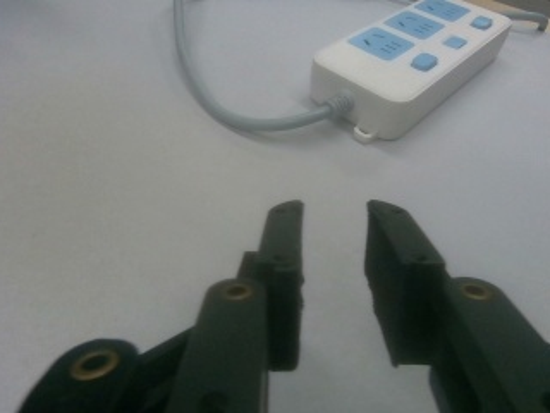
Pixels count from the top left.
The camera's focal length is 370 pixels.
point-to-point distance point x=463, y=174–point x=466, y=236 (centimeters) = 4.5
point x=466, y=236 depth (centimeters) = 17.9
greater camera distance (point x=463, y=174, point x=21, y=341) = point x=463, y=174
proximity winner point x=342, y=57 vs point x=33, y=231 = point x=33, y=231
